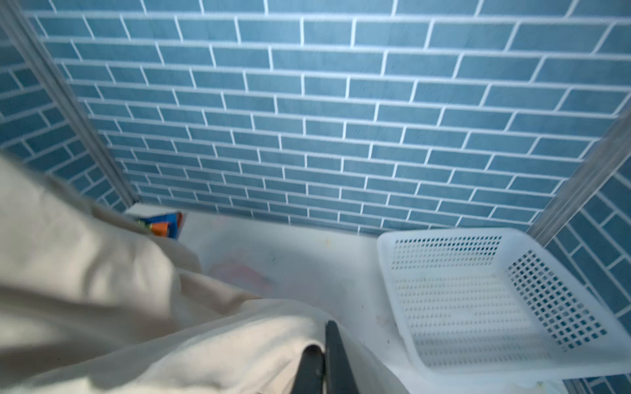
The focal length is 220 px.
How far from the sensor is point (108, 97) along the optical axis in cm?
56.4

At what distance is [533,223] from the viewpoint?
546 millimetres

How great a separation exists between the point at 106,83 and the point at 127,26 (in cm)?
16.8

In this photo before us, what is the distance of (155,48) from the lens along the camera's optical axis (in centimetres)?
47.1

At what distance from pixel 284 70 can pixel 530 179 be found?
56.9 cm

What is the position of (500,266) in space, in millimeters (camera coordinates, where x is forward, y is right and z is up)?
(558, 454, -146)

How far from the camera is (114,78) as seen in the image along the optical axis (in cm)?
53.1

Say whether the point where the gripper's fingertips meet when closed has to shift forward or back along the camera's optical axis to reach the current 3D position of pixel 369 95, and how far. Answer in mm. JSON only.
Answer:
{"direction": "forward", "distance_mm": 347}

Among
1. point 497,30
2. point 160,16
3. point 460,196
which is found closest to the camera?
point 497,30

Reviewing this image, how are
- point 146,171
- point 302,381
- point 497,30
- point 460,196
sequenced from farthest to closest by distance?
1. point 146,171
2. point 460,196
3. point 497,30
4. point 302,381

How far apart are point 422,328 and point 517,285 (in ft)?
0.873

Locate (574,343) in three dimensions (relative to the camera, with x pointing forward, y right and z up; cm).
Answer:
(40.8, 47.3, -24.1)

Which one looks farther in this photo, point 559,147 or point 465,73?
point 559,147

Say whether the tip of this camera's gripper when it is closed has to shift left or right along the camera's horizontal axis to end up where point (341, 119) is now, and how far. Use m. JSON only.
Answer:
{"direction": "right", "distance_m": 0.049}

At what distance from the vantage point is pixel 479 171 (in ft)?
1.618

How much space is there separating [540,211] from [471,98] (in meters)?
0.334

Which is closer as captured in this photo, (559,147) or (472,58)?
(472,58)

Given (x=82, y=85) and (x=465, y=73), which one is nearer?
(x=465, y=73)

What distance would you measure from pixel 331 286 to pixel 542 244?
0.507 meters

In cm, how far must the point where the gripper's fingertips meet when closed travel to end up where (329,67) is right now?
44.8

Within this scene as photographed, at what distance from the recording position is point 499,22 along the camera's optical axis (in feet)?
1.120

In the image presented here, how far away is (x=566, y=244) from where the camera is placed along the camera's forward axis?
0.486m

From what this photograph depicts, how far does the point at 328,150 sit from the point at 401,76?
20.6 centimetres

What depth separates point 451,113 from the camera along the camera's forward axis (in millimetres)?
429

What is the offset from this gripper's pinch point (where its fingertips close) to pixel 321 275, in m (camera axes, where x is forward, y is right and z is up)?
(0.445, 0.005, -0.113)

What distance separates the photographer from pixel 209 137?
0.581 meters

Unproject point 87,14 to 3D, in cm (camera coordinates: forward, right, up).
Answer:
(45.4, -47.4, 36.3)
